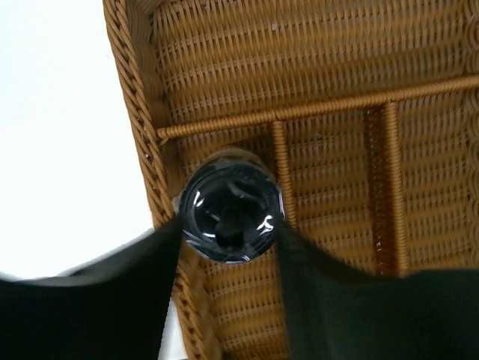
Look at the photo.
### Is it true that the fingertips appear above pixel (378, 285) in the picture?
yes

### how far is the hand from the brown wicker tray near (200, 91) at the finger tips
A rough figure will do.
around 15 centimeters

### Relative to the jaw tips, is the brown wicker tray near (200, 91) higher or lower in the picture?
higher

